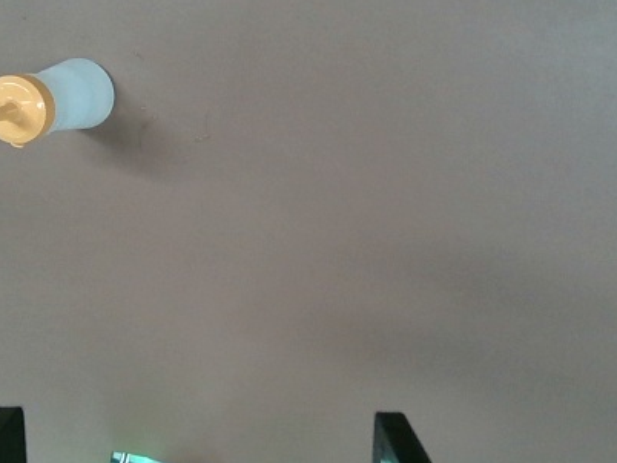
Query: is the orange cap seen at (16, 101) more right than the gripper fingers
Result: No
Query: Moving forward 400 millimetres along where it's aimed, does the hand stay short of the orange cap seen at (16, 101)?
Result: No
Query: Should the arm shift up or down, in the image from its camera, to be aimed at the orange cap seen at (16, 101)?
Result: Up
